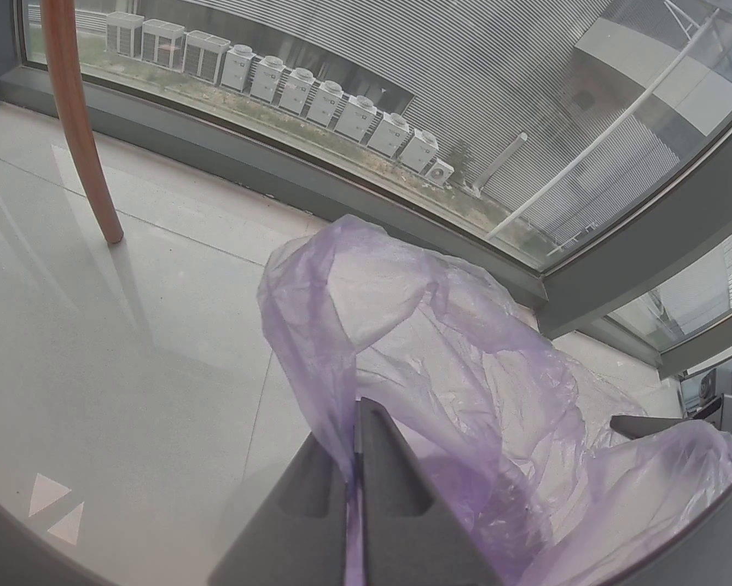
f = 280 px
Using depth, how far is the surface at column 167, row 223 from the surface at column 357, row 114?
about 35.4 cm
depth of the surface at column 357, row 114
about 42.4 cm
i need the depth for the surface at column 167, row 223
about 35.1 cm
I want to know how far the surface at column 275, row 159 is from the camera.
about 44.3 cm
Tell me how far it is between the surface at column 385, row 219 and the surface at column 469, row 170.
about 18.8 cm
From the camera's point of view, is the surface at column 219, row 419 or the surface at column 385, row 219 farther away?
the surface at column 385, row 219
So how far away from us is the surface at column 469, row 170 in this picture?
about 49.8 cm
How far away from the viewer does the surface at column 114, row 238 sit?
about 28.9 cm
